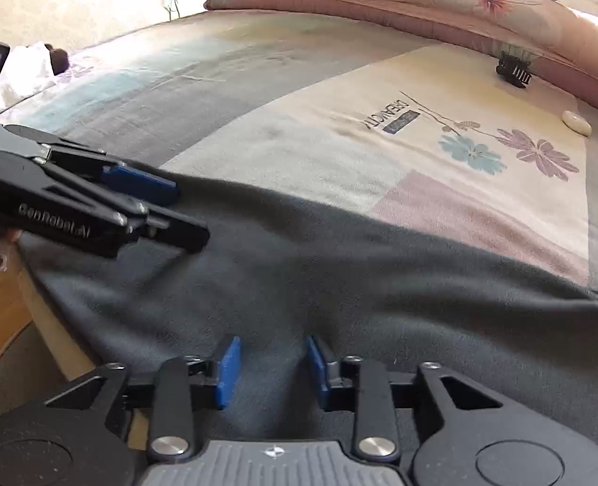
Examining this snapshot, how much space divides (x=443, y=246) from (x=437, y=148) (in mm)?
161

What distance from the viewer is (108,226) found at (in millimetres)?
132

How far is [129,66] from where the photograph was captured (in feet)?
1.813

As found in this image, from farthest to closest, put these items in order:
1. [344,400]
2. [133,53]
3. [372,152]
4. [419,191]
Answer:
[133,53] > [372,152] > [419,191] > [344,400]

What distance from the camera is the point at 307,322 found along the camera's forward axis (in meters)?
0.165

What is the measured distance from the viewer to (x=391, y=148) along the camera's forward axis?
0.307 meters

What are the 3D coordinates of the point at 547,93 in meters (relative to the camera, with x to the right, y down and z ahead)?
(0.495, -0.302, 0.517)

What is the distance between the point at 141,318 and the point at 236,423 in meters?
0.079

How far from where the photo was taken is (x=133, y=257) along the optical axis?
19.9cm

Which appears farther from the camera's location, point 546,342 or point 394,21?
point 394,21

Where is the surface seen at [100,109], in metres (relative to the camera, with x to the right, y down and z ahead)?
(-0.272, -0.191, 0.406)

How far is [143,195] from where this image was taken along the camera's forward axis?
0.227 m

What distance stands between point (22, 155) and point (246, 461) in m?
0.176

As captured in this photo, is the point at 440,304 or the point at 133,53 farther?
the point at 133,53

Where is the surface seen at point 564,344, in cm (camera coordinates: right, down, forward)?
(15.3, 5.4, 15.2)

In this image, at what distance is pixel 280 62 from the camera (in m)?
0.492

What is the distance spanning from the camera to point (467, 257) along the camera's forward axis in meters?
0.188

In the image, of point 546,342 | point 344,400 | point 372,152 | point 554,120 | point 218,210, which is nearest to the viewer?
point 344,400

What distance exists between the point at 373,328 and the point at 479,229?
0.129 m

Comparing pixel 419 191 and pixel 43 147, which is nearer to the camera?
pixel 43 147

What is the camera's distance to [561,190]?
0.280 meters

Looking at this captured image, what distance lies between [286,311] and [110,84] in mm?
531

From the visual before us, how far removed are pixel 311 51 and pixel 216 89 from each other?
0.746 feet
